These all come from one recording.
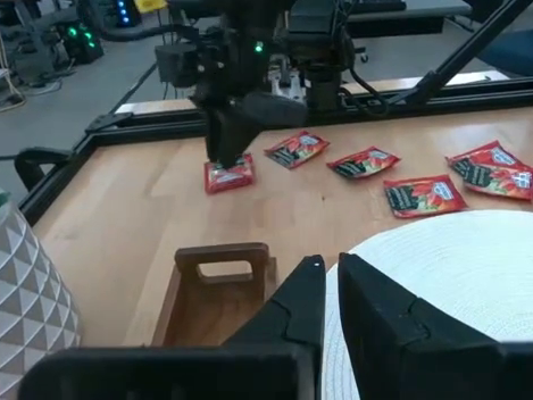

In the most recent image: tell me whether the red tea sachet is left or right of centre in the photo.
right
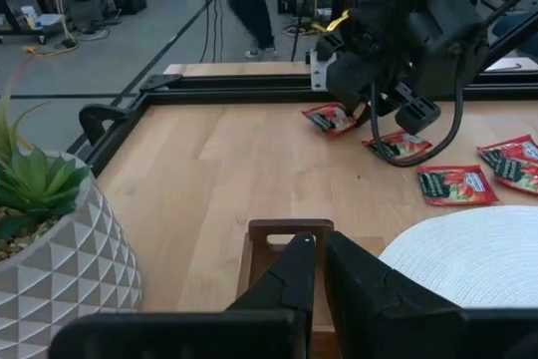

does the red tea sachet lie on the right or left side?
right
